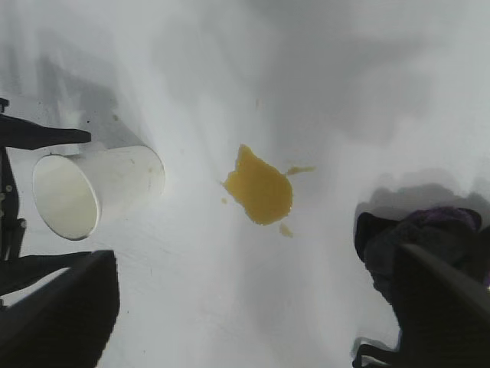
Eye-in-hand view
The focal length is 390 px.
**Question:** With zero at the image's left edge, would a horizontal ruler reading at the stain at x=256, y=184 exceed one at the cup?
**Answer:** Yes

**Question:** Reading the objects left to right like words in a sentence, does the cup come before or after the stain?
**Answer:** Before

